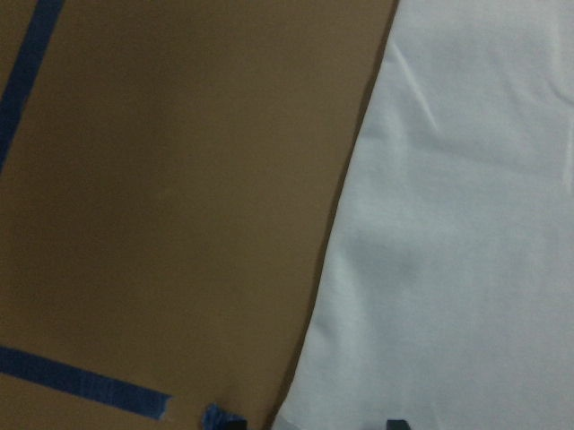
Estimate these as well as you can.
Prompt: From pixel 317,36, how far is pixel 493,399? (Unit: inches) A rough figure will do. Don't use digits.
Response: six inches

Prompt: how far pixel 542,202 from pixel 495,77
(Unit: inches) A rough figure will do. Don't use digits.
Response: two inches

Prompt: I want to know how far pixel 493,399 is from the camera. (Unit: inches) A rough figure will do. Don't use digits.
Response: six inches

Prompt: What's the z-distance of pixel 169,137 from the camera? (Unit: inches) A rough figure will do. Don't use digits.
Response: six inches

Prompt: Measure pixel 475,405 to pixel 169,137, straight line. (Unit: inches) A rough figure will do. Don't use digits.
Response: six inches

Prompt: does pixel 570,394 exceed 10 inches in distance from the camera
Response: no

